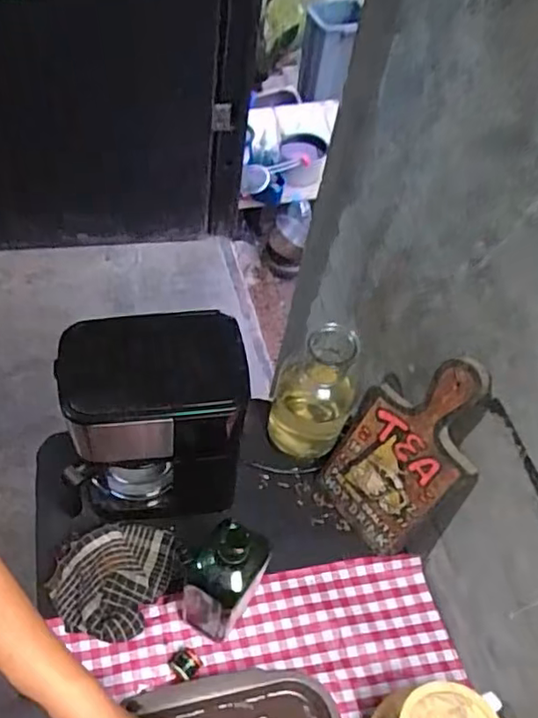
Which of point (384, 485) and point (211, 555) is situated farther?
point (384, 485)

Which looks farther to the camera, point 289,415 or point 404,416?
point 289,415

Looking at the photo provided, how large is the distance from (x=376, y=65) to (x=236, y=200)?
1599mm

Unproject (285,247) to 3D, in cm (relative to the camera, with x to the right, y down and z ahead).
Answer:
(4.1, -41.2, 252.4)

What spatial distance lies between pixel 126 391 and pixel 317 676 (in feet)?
1.351

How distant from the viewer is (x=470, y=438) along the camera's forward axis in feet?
2.216

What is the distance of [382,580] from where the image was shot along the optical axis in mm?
779

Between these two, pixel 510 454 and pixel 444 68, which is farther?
pixel 444 68

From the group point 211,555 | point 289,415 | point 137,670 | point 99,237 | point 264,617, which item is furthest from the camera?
point 99,237

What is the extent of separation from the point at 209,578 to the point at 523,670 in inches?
13.15

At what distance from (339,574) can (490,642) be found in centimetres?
18.8

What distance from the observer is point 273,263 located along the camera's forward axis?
2514mm

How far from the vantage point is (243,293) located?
86.07 inches

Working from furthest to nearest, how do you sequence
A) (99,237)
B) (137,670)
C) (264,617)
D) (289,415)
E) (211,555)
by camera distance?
(99,237), (289,415), (264,617), (137,670), (211,555)

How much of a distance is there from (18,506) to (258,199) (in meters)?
1.562

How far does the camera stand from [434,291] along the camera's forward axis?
0.741m

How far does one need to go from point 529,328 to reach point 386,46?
433 millimetres

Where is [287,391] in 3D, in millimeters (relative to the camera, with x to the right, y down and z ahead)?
(22, 52, 876)

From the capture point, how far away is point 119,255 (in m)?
2.176

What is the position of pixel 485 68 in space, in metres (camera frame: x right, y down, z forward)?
(0.191, -0.260, 0.665)

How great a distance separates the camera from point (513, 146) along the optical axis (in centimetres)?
61.8

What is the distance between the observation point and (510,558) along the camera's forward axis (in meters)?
0.622

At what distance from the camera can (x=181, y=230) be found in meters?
2.273
